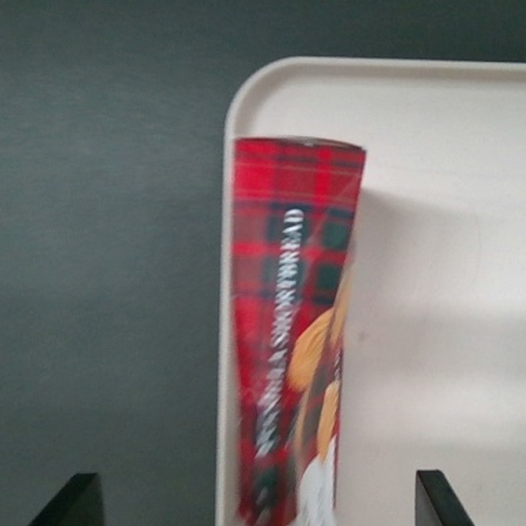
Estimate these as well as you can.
(1) How far left or right of the fingertips is the red cookie box @ [293, 383] in m? Tell me briefly.
Solution: About 0.012 metres right.
(2) From the camera's perspective on the wrist, up or down to point at the red cookie box @ [293, 383]? Answer in a sentence.
Solution: It has to go up to point at the red cookie box @ [293, 383].
